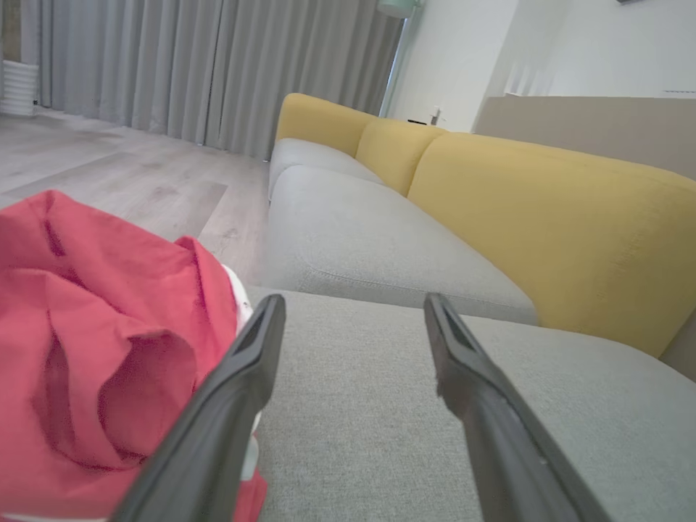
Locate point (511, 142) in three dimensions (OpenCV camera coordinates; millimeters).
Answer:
(531, -385, 1152)

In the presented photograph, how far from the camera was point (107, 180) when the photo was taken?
1725 mm

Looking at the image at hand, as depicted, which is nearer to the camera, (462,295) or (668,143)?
(462,295)

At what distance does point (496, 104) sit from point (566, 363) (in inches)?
62.84

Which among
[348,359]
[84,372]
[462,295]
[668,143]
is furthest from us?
[668,143]

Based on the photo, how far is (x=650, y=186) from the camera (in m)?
0.670

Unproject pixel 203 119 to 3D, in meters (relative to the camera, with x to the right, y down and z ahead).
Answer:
(-1.312, -1.287, 3.266)

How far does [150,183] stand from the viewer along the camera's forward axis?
187.6 centimetres

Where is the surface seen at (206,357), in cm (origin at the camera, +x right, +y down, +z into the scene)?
(-7.2, 4.9, 17.7)

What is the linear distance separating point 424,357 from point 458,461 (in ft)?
0.405

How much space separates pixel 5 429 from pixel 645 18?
6.542ft

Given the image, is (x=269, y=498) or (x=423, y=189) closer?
(x=269, y=498)

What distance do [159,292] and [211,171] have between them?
251.9 centimetres

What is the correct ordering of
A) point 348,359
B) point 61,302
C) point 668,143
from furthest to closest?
point 668,143 > point 348,359 > point 61,302

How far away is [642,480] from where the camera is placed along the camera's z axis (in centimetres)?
28.0

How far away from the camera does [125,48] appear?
2.948 m

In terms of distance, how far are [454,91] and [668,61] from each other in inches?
42.86

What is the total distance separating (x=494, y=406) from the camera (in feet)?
0.224

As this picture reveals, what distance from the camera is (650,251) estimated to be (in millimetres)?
660

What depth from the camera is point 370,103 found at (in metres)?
3.499

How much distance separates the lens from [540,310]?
0.802m

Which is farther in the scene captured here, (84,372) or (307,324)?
(307,324)

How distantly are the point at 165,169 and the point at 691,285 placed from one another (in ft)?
8.023
